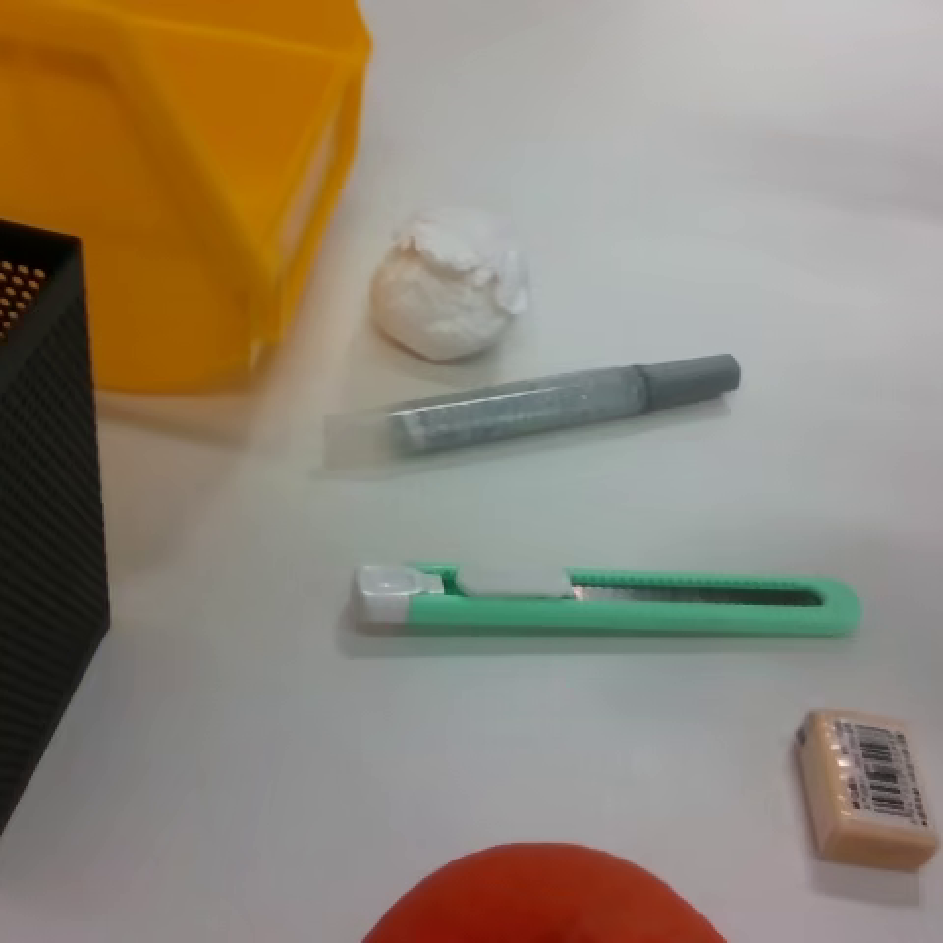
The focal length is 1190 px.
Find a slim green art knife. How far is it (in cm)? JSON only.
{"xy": [421, 598], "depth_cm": 28.2}
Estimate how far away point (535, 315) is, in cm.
38.7
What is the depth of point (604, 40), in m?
0.534
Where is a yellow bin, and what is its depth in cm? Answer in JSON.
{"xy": [175, 132], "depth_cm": 26.7}
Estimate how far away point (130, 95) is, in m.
0.264
